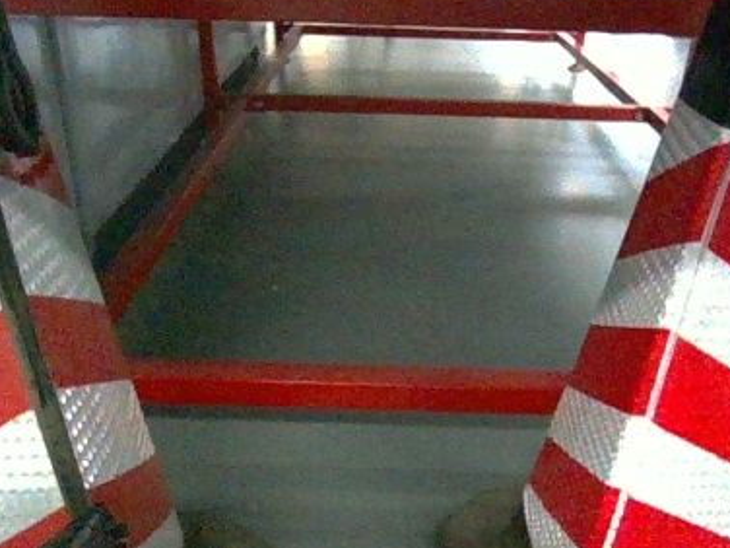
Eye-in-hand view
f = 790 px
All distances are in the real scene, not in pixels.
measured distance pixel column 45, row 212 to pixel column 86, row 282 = 0.062 m
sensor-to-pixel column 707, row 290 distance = 0.509 m
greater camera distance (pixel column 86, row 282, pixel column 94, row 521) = Pixel column 86, row 282
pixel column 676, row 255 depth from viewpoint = 0.521 m
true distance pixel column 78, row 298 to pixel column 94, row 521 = 0.415 m
